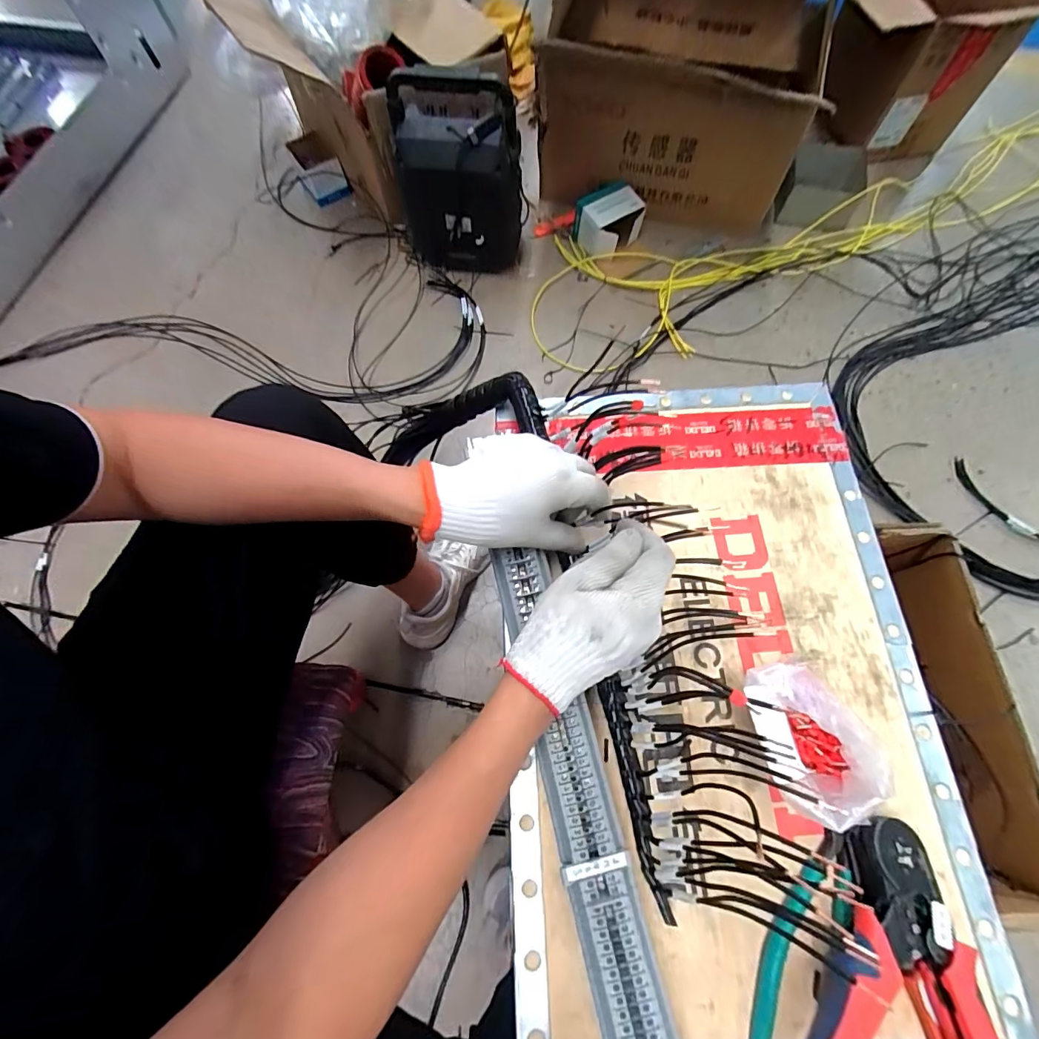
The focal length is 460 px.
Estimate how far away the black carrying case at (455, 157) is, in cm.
91.0
